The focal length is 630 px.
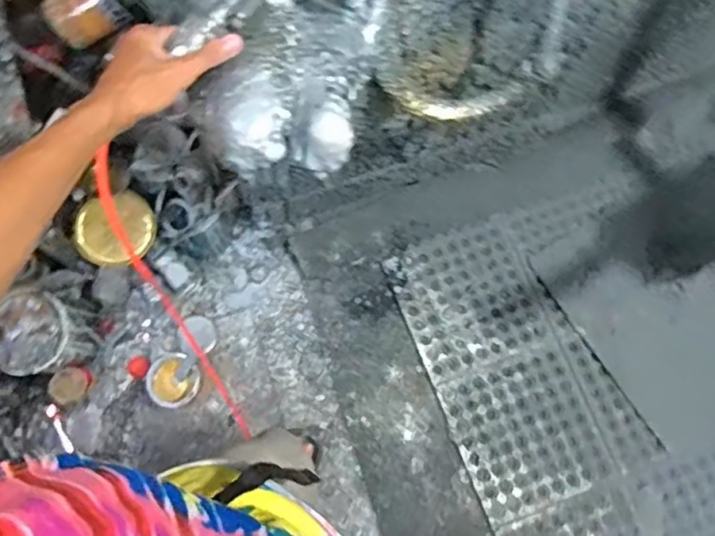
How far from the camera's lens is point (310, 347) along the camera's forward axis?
1.473 metres

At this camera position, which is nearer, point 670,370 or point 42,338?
point 42,338

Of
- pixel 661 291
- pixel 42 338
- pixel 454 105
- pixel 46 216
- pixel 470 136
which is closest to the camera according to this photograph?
pixel 46 216

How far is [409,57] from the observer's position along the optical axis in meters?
0.843

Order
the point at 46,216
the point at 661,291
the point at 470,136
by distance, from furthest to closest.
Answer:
the point at 661,291 > the point at 470,136 > the point at 46,216

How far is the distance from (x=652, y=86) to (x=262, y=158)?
1.238 metres

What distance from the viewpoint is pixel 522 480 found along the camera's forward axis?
140.3cm

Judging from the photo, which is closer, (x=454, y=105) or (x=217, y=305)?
(x=454, y=105)

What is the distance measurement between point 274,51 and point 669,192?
127.8cm

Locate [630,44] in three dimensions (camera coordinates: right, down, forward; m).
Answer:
(0.539, -0.449, 1.269)

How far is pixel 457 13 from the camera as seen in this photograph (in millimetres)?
821

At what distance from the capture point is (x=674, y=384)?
1.485 meters

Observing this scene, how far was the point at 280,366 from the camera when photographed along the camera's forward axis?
145.6 centimetres

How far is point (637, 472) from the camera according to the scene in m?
1.415

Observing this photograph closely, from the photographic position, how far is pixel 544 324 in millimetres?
1490

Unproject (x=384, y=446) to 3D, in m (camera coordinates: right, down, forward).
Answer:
(0.055, 0.392, 1.419)

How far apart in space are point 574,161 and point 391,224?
0.464m

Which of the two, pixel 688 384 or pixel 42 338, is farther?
pixel 688 384

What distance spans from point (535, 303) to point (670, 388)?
0.347m

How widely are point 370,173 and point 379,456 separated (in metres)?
0.622

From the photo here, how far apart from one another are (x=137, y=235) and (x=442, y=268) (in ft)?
2.308

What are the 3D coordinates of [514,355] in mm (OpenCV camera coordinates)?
(352, 196, 1470)

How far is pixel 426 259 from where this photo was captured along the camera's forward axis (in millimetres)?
1518
